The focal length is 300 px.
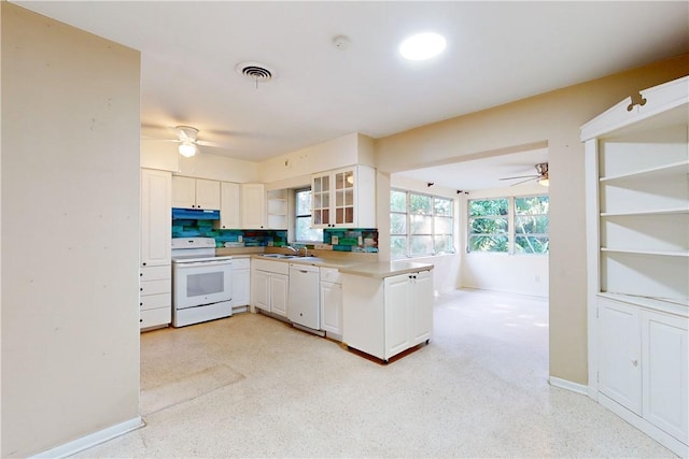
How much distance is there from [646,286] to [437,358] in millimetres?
1717

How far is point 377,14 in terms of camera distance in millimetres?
1592

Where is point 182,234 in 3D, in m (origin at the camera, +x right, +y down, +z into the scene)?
(-2.40, 0.08, 4.47)

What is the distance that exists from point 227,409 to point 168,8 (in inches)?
97.5

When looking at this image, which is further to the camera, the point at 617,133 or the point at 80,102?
the point at 617,133

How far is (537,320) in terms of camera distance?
4285 millimetres

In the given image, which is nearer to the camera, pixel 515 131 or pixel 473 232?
pixel 515 131

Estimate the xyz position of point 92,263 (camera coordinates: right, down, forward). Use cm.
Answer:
(-149, 20, 178)

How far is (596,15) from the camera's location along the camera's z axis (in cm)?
160

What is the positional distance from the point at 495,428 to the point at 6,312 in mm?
2825

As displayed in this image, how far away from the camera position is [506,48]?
1.88 meters

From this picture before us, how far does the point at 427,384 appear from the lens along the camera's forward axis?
97.4 inches

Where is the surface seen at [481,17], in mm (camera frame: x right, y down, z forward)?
(733, -1132, 1611)

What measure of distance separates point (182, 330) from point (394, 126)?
361 cm

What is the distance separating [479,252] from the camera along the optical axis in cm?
699

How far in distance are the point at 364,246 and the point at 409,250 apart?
214 cm

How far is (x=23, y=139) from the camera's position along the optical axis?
62.2 inches

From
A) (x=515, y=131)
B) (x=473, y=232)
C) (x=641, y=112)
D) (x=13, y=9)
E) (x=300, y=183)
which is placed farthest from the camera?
(x=473, y=232)

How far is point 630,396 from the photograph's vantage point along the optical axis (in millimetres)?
1944

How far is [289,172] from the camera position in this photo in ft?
14.7

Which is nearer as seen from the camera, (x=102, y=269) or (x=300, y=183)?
(x=102, y=269)

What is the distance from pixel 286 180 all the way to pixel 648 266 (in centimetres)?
399

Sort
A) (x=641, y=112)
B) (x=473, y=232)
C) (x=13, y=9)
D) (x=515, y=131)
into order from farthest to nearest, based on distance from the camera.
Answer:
(x=473, y=232) > (x=515, y=131) > (x=641, y=112) > (x=13, y=9)
